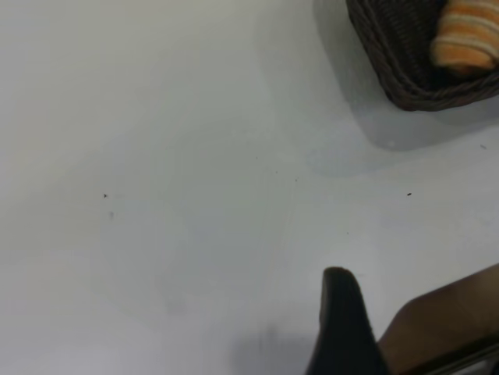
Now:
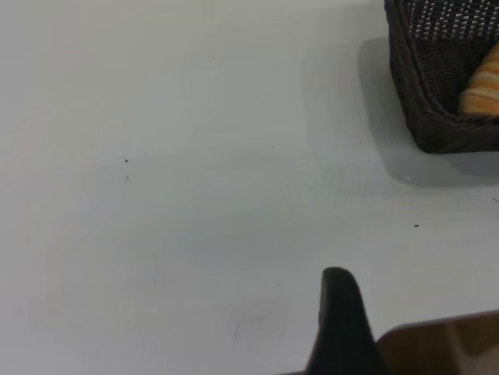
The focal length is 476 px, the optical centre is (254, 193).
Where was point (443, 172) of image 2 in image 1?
[426, 128]
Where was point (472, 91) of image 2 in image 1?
[442, 38]
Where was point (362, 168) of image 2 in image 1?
[344, 144]
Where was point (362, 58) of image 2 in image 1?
[319, 12]
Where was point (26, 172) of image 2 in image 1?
[7, 231]
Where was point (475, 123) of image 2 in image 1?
[453, 97]
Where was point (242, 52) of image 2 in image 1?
[189, 37]
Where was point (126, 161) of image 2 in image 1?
[103, 195]
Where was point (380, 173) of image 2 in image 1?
[363, 145]
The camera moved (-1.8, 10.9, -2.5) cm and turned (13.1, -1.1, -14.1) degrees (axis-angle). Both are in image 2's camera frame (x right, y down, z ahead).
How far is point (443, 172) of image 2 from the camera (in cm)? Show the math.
Match in image 1: (426, 128)
Lens distortion: small
Corrected for the turn = (426, 128) rotated by (-13.1, 1.1, 14.1) degrees = (435, 282)
Shift in y = 282 - 172 = 110 px
Pixels from centre = 282 - 193 = 89 px
Depth = (focal length * move down - pixels from centre * move ahead) / shift = (476 * 10.9 - 89 * (-2.5)) / 110 = (5188.4 - (-222.5)) / 110 = 5410.9 / 110 = 49.2 cm
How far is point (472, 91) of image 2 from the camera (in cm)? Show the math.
Match in image 1: (442, 38)
Lens distortion: small
Corrected for the turn = (442, 38) rotated by (-13.1, 1.1, 14.1) degrees = (464, 199)
Shift in y = 199 - 91 = 108 px
Pixels from centre = 199 - 193 = 6 px
Depth = (focal length * move down - pixels from centre * move ahead) / shift = (476 * 10.9 - 6 * (-2.5)) / 108 = (5188.4 - (-15)) / 108 = 5203.4 / 108 = 48.2 cm
